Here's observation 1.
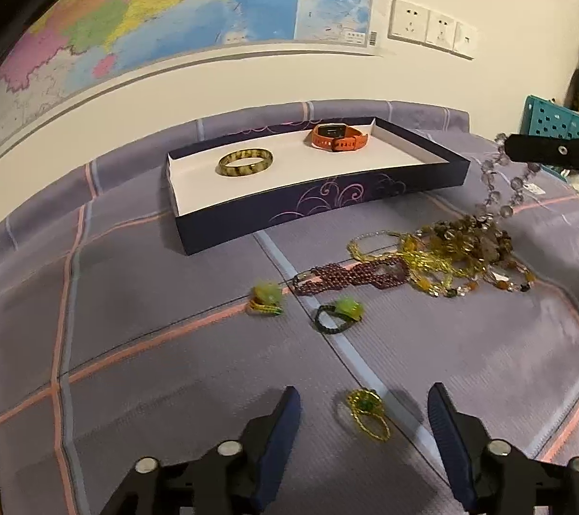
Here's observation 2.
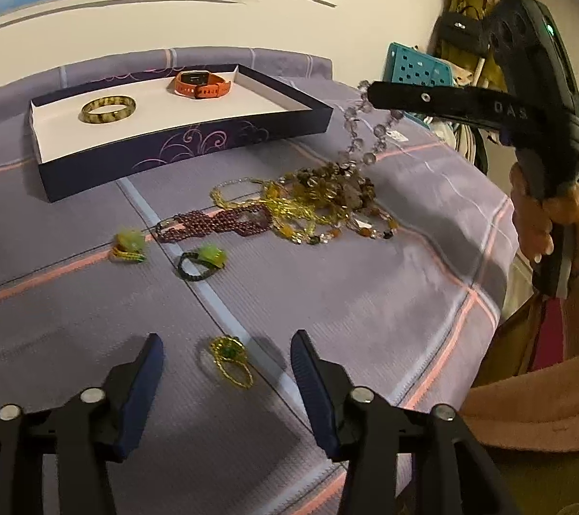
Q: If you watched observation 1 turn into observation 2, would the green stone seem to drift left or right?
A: Left
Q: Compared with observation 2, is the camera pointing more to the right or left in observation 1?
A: Left
